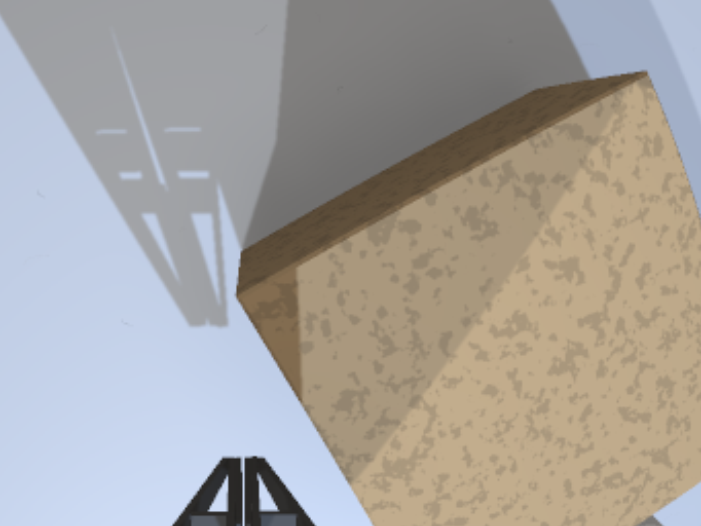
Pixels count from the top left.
the box located at x=508, y=340 z distance from camera: 12 cm
the point at x=105, y=333 depth estimate: 16 cm
the point at x=239, y=362 depth (from camera): 17 cm
the point at x=120, y=471 depth value: 17 cm
the box located at x=508, y=340 distance from the point at x=239, y=362: 8 cm
